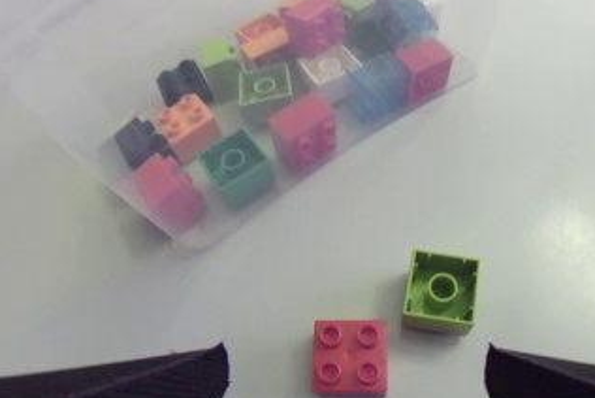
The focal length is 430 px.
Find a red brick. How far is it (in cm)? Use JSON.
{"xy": [353, 355], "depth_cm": 17.7}
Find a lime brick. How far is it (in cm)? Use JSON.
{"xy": [443, 293], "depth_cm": 19.4}
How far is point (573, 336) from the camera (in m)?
0.190
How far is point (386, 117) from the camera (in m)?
0.247
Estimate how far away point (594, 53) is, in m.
0.281
